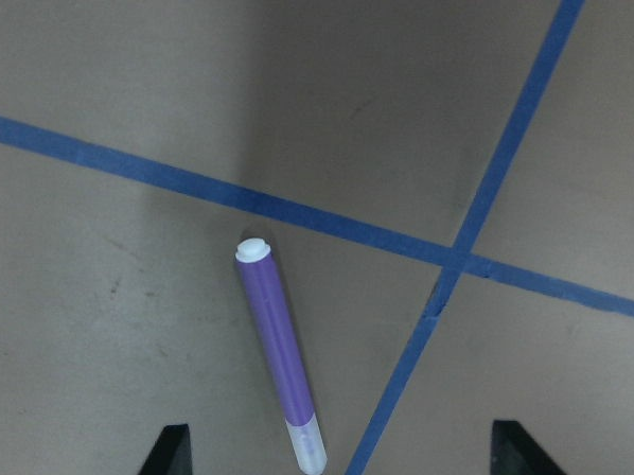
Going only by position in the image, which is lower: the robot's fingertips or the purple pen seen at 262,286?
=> the robot's fingertips
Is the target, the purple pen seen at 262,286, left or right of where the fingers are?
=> left
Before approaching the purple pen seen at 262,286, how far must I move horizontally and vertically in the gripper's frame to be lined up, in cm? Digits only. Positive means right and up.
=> -2.9, 3.8
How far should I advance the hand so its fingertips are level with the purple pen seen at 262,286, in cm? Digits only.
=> 5.7
